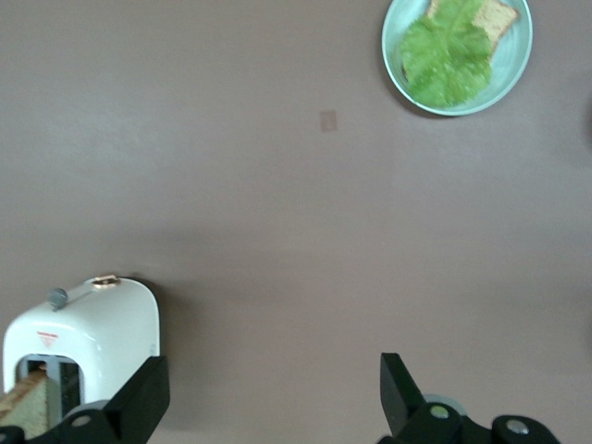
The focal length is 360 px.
Q: Estimate the distance that separates the surface at <402, 302> and the surface at <261, 55>. Tell me briefly.
A: They're about 42.8 cm apart.
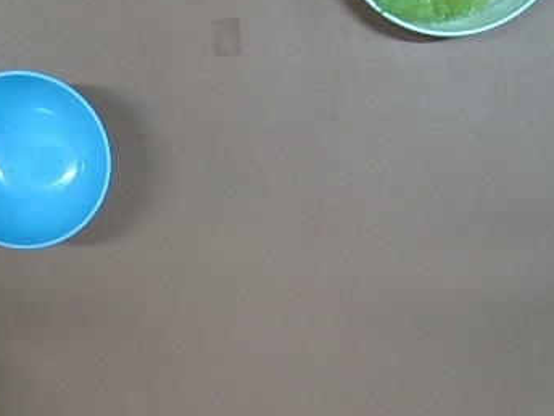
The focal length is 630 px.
Q: Estimate the distance that separates the surface at <21, 197> and the surface at <237, 179>. Tell me briefly.
A: They're about 18.1 cm apart.
